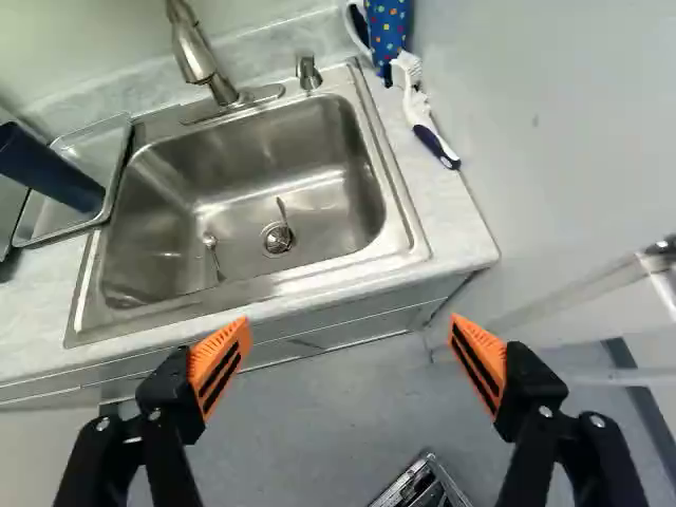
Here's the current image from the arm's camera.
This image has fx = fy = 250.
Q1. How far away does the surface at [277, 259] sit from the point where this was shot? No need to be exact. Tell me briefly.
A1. It's roughly 67 cm from the lens.

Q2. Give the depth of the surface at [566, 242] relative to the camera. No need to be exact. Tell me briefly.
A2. About 25 cm from the camera.

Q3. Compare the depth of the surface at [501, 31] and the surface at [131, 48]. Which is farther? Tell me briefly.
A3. Looks like the surface at [131, 48].

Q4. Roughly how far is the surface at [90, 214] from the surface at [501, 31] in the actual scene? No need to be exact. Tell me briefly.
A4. Close to 75 cm.

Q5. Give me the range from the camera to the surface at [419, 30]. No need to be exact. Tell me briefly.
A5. It's roughly 45 cm from the lens.

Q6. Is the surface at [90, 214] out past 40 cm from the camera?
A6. yes

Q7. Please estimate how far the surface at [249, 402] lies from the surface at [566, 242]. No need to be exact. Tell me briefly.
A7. Somewhere around 129 cm.

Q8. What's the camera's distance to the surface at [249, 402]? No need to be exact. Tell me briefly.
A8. Around 114 cm.

